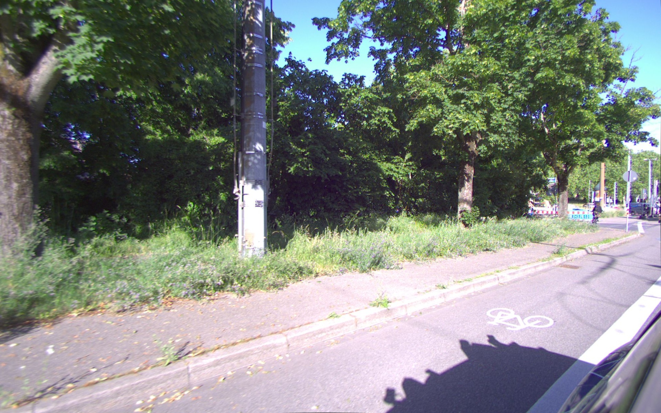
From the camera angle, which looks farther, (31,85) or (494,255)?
(494,255)

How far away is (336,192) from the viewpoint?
47.1ft

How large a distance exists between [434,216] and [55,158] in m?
14.5

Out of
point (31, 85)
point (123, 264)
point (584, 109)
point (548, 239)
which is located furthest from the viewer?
point (584, 109)

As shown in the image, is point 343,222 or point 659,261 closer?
point 659,261

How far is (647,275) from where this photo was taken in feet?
23.9

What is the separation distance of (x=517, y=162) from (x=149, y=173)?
24768 mm

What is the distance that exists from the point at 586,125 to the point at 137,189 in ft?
61.3

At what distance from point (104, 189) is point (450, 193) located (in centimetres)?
1560

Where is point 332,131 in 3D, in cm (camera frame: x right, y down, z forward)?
(28, -290, 1446)

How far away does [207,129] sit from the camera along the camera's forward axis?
1319 centimetres

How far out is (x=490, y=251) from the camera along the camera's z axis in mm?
9569

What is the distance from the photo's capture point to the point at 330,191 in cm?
1576

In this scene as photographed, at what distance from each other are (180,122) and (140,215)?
411cm

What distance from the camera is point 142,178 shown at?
38.7 feet

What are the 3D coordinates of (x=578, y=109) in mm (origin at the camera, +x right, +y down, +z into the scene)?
(11021, -3896, 14933)

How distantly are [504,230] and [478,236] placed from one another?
2.24 m

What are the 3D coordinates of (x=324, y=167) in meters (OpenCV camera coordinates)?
(-0.06, -1.21, 12.19)

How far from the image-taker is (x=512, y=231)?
1266 cm

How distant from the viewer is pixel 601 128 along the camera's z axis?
15560mm

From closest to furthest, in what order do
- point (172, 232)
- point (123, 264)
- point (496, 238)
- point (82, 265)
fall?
point (82, 265) < point (123, 264) < point (172, 232) < point (496, 238)

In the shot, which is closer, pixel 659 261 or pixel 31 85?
pixel 31 85

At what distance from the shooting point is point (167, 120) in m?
12.7
